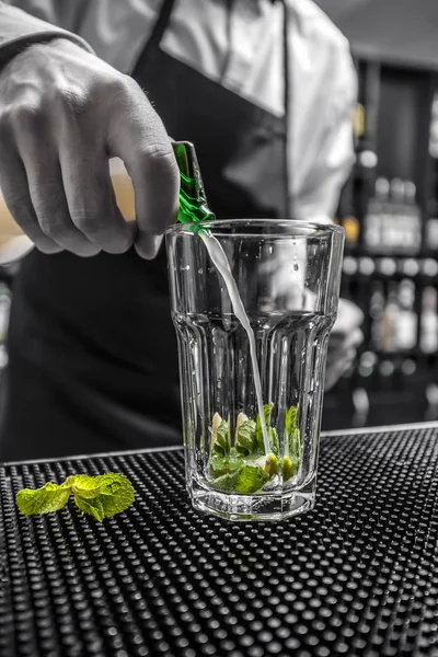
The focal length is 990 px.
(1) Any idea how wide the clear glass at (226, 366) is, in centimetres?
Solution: Around 7.6 cm across.
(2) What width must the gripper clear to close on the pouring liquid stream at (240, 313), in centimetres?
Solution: I'd estimate 0.5 cm.
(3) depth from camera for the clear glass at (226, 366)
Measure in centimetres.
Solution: Approximately 53.6 cm.
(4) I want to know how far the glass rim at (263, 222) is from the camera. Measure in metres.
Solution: It's roughly 0.490 m from the lens.
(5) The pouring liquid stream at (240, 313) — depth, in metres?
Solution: Close to 0.513 m.
